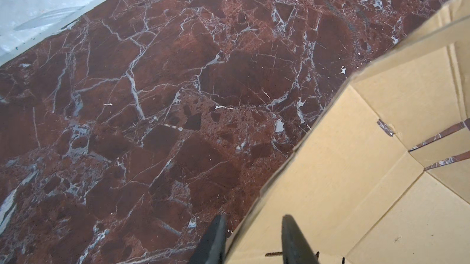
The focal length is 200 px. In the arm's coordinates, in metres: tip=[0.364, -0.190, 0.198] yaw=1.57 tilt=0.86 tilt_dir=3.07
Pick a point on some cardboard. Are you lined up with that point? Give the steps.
Cardboard: at (440, 228)
Spot straight below the gripper: (242, 211)
Offset right in the picture ≈ 0.228 m
Offset up in the picture ≈ -0.019 m
Picture right, in the arm's axes = (cos(yaw), sin(yaw)) = (cos(1.57), sin(1.57)) = (0.001, 1.000)
Picture up, in the arm's axes = (-sin(yaw), cos(yaw)) = (-1.000, 0.001)
Move = offset right × picture right + offset up × picture up = 0.228 × (0.001, 1.000) + (-0.019) × (-1.000, 0.001) = (0.019, 0.228) m
Goal = tip + move = (0.364, -0.190) + (0.019, 0.228) = (0.383, 0.038) m
Distance to move = √(0.019² + 0.228²) = 0.229 m
Lined up (within 0.02 m)? 0.229 ≥ 0.02, so no
